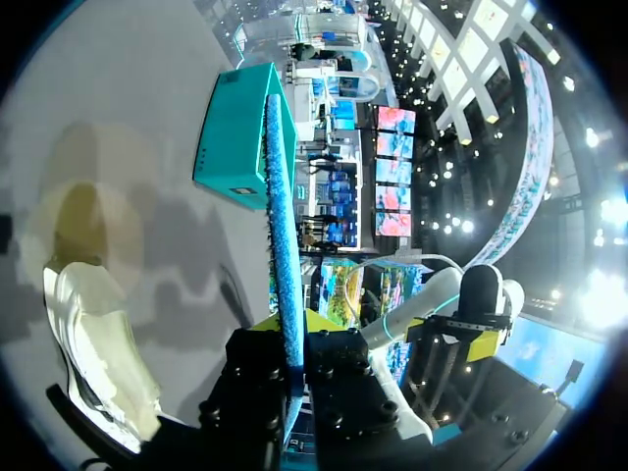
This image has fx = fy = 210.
1. Compute the depth of the point at 215,300 in camera coordinates.
Options: 2.12 m | 0.46 m | 0.99 m | 0.22 m
0.46 m
2. Say the depth of the point at 146,159.
Options: 0.13 m | 0.04 m | 0.07 m | 0.23 m
0.23 m
3. Okay, the point at 410,238 versus the point at 256,149: which one's closer to the camera?
Options: the point at 256,149 | the point at 410,238
the point at 256,149
4. I'm trying to figure out if the point at 174,215 or the point at 377,199 is closer to the camera. Which?
Options: the point at 174,215 | the point at 377,199
the point at 174,215
5. Let me know the depth of the point at 174,251.
Options: 0.10 m | 0.32 m | 0.57 m | 0.18 m
0.32 m
